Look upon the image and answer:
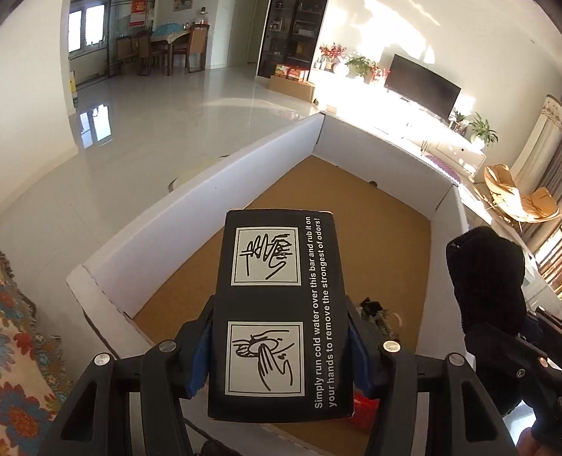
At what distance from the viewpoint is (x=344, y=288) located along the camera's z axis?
0.315 ft

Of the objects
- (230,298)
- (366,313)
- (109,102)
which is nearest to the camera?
(230,298)

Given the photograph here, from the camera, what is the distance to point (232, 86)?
2817 mm

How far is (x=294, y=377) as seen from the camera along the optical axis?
0.244 ft

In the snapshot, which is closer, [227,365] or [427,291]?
[227,365]

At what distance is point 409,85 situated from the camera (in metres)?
2.178

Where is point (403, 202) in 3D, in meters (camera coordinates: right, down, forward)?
(0.259, -0.056, 0.448)

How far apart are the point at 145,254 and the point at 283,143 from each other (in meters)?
0.259

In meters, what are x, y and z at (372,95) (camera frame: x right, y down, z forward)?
(1.134, -1.651, 2.415)

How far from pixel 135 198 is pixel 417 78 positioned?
3.162 metres

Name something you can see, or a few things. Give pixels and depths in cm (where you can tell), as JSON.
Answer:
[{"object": "large white-walled cardboard box", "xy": [191, 205], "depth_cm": 23.3}, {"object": "black box", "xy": [279, 308], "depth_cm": 9.0}, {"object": "floral cushion", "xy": [8, 339]}]

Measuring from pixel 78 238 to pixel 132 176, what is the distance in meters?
0.582

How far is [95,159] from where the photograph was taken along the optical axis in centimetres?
142.5

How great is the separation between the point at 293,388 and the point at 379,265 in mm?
284

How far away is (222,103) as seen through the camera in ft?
7.606

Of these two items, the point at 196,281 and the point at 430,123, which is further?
the point at 430,123

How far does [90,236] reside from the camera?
3.230 feet

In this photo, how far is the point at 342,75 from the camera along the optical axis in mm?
2494
